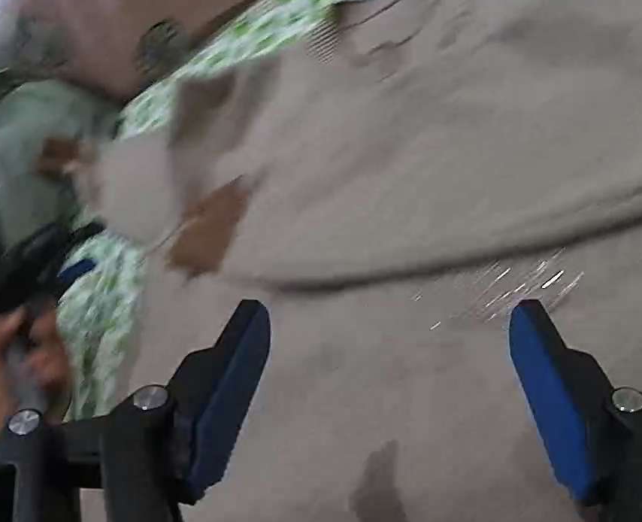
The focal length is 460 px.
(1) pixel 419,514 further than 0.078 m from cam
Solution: yes
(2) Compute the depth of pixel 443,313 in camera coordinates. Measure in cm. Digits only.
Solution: 18.8
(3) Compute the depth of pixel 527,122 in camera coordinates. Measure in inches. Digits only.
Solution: 7.5
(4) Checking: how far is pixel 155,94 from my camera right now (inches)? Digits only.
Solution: 24.1
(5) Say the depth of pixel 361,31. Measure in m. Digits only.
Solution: 0.342
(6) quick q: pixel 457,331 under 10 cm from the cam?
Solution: no
